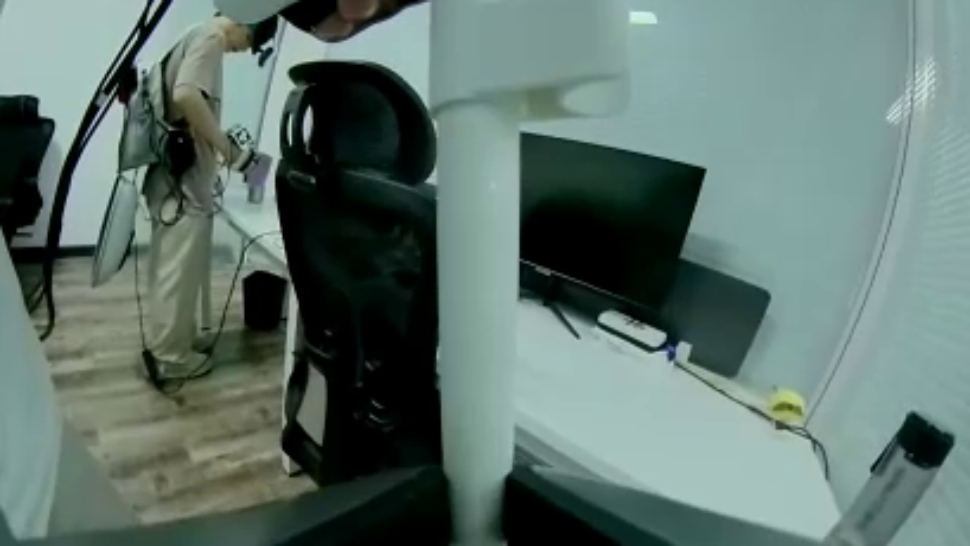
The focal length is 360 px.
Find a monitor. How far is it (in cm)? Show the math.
Pixel: (608, 214)
Endpoints: (583, 284), (615, 147)
Size in the image = √((615 − 583)² + (284 − 147)²) = 141 px
Physical size ≈ 35.0 cm
Distance from the camera = focal length × physical size ÷ size in the image = 360 × 35.0 ÷ 141 = 89.4 cm
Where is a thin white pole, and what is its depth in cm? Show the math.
Pixel: (482, 233)
Endpoints: (440, 348), (513, 349)
Size in the image = √((513 − 440)² + (349 − 348)²) = 73 px
Physical size ≈ 2.0 cm
Distance from the camera = focal length × physical size ÷ size in the image = 360 × 2.0 ÷ 73 = 9.9 cm
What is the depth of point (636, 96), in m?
0.905
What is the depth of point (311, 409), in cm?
68.7
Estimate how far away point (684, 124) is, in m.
0.841
